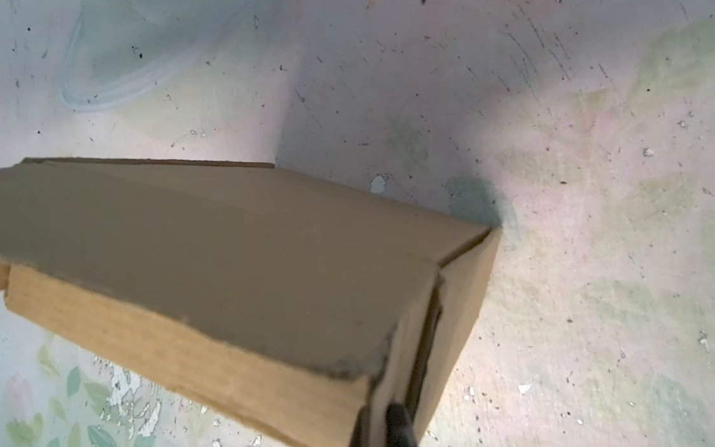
Prompt: How far away does the spot at pixel (x=637, y=63) sit from the point where this was shot? Roughly is fine. Don't use digits.
Response: twenty-one centimetres

Prompt: For this photo, is the spot at pixel (x=73, y=110) or the spot at pixel (x=402, y=349) closer to the camera?
Response: the spot at pixel (x=402, y=349)

Prompt: Please identify which of the spot at pixel (x=614, y=113) and the spot at pixel (x=207, y=91) is nearest the camera.
Response: the spot at pixel (x=614, y=113)

